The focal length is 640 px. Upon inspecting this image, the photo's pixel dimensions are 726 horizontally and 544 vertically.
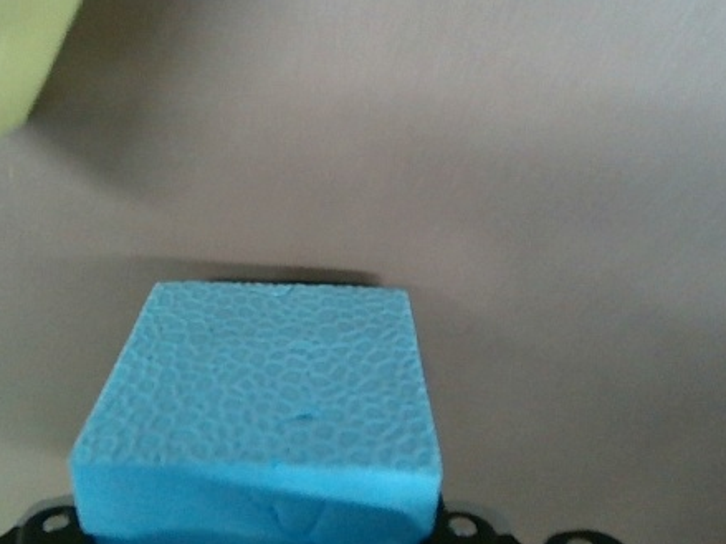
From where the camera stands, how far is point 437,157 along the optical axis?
0.148 meters

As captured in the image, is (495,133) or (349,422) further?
(495,133)

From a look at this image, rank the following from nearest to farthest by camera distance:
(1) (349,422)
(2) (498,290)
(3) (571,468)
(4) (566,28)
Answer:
(1) (349,422), (4) (566,28), (2) (498,290), (3) (571,468)

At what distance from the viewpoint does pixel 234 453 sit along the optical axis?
10.2 centimetres

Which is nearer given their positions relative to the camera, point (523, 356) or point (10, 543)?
point (10, 543)

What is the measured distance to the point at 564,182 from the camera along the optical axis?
0.150 m

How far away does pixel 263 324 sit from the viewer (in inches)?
5.34

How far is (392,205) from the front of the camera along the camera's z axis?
15.4 cm

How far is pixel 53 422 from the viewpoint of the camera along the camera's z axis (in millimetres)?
188

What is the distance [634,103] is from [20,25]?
12.6 cm

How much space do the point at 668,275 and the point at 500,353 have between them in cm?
4.4

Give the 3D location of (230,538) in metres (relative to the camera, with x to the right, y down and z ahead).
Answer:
(-0.022, 0.044, 0.106)

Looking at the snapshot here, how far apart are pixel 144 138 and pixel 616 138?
0.108m

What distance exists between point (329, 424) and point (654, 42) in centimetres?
10.3

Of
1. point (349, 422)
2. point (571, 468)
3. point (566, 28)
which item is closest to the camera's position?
point (349, 422)

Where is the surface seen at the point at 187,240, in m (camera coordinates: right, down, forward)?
(-0.045, -0.008, 0.160)

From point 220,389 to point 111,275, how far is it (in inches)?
2.64

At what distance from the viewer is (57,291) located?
0.552ft

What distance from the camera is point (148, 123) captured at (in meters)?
0.147

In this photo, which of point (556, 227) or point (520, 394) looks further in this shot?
point (520, 394)

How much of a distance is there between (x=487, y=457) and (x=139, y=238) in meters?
0.112

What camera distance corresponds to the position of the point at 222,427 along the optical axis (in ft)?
0.352

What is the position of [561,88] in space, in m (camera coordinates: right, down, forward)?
(0.043, -0.040, 0.141)
